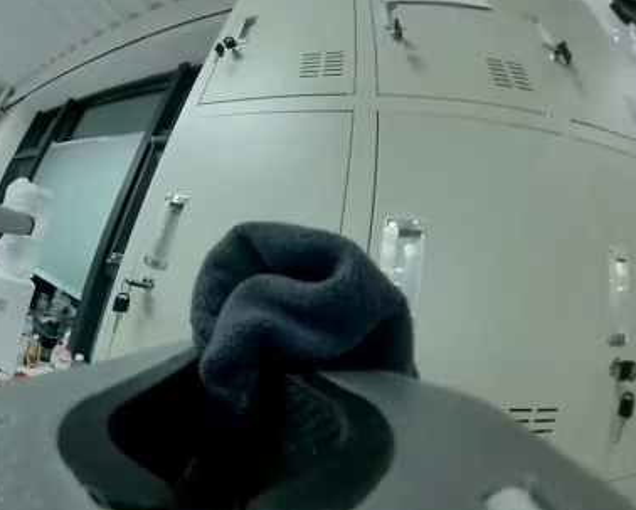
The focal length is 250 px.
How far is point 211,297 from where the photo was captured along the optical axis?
3.53 inches

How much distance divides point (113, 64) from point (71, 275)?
1.823m

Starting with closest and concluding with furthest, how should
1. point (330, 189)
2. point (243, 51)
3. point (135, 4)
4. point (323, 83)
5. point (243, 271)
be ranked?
point (243, 271), point (330, 189), point (323, 83), point (243, 51), point (135, 4)

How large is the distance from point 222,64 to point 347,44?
0.765 feet

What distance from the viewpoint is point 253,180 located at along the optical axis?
308mm

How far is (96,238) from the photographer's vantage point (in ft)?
4.051

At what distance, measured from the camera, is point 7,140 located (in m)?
1.375

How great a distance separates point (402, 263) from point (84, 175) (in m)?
2.263

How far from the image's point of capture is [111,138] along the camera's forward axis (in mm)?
1410

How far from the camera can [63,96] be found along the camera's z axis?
151.3 centimetres

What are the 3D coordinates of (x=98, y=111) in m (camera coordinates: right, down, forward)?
(-2.153, -1.437, 1.655)

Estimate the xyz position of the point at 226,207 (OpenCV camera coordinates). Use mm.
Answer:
(-114, -59, 303)

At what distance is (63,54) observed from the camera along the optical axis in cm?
120.8

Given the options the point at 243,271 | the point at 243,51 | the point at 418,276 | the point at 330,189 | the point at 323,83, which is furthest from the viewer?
the point at 243,51

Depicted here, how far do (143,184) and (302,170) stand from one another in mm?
1393

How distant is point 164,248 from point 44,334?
58.66 inches

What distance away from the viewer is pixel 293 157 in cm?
31.0

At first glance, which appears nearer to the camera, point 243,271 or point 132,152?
point 243,271

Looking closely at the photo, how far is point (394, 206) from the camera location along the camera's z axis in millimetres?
285

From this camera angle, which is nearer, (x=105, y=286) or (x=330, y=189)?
(x=330, y=189)

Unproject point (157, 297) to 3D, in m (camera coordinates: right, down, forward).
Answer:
(-0.200, 0.062, 0.284)

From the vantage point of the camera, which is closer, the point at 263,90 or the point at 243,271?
the point at 243,271

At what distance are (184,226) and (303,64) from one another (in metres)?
0.322
